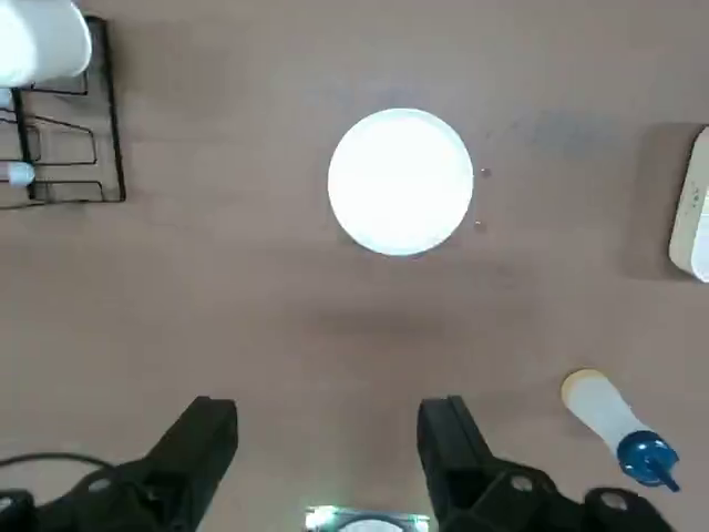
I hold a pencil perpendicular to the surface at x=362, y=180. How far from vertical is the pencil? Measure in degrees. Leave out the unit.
4

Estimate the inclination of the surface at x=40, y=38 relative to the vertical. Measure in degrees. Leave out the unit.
2

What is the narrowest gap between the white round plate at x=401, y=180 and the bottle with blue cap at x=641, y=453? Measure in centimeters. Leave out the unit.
27.2

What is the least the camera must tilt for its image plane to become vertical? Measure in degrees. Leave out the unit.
77

